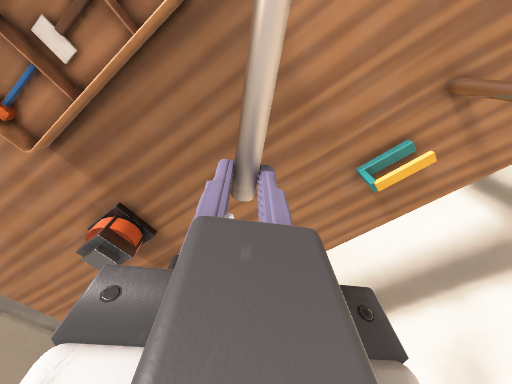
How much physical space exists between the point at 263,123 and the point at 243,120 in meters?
0.013

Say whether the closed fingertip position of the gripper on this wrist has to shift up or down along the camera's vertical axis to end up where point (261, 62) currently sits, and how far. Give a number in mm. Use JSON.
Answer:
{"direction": "up", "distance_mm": 56}

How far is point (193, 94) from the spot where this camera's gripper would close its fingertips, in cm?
19.8

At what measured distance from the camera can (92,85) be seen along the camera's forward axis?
262 mm

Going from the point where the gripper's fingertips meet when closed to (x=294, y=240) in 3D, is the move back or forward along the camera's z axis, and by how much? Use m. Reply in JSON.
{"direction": "back", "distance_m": 0.120}

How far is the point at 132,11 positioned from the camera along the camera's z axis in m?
0.251

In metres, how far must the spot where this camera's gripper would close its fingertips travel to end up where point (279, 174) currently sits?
0.207

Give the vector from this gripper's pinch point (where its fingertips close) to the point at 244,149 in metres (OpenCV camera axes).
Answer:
(0.000, -0.013, -0.023)

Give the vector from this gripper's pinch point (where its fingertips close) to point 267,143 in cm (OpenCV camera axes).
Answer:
(2.6, -6.2, 17.2)

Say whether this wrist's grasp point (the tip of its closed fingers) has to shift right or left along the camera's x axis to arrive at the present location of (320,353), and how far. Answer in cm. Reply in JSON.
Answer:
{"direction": "right", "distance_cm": 1.7}

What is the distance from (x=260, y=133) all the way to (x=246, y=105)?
0.019 metres

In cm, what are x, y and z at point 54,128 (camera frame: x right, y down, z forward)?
(-27.6, -8.7, 29.0)

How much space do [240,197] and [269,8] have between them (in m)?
0.113

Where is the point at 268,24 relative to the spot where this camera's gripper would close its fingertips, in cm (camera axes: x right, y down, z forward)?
(1.4, -7.0, -5.9)

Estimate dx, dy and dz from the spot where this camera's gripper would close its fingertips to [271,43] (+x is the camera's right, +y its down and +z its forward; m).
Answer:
(0.016, -0.063, -0.054)

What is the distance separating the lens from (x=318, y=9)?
0.836 ft

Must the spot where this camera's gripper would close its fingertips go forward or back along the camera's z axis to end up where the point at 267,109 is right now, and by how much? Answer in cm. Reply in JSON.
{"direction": "back", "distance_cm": 3.5}

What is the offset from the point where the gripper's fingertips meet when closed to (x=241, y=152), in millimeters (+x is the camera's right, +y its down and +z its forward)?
(-2, -11, -21)

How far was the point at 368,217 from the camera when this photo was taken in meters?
0.421

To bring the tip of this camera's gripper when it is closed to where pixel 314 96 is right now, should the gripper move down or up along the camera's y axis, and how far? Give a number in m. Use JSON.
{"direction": "up", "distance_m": 0.121}
